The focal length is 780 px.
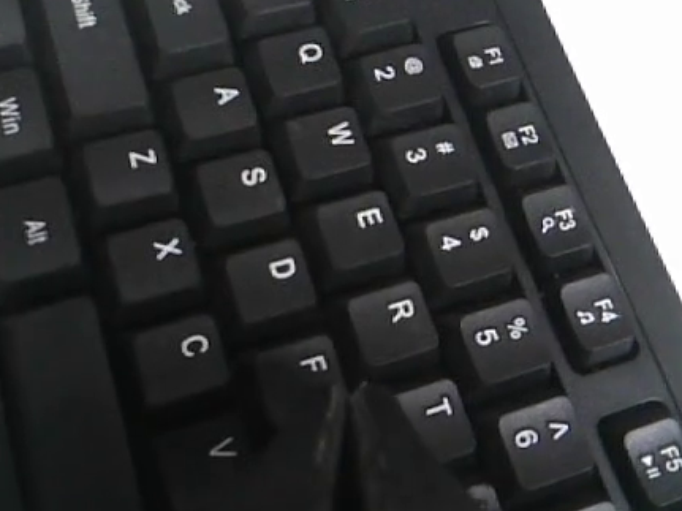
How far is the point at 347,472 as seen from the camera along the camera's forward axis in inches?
3.95

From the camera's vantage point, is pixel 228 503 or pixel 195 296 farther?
pixel 195 296

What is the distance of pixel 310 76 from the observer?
0.517 feet

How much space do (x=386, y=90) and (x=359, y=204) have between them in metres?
0.026

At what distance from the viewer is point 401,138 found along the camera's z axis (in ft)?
0.507

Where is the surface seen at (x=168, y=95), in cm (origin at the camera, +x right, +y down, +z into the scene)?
(-3.4, -3.1, 15.3)

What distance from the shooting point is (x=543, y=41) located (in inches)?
6.66

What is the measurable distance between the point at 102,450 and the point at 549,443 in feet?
0.253

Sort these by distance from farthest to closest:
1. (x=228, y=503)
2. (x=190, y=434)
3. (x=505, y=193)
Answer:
1. (x=505, y=193)
2. (x=190, y=434)
3. (x=228, y=503)

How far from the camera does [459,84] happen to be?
0.162 meters

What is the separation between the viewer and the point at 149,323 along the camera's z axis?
140 millimetres

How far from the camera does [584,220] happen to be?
6.06 inches

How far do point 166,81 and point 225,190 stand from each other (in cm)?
2.7

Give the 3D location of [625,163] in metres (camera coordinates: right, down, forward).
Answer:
(0.068, -0.022, 0.187)

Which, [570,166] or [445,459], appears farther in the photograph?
[570,166]

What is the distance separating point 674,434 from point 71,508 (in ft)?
0.344

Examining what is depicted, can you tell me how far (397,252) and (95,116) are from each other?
0.063 metres

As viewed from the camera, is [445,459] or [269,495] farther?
[445,459]

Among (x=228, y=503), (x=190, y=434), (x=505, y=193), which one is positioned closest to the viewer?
(x=228, y=503)

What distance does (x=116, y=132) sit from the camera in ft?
0.496

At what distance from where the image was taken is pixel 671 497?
137mm

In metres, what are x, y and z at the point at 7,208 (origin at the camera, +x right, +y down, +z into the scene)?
(-0.061, -0.009, 0.142)

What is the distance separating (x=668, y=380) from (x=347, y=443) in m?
0.077
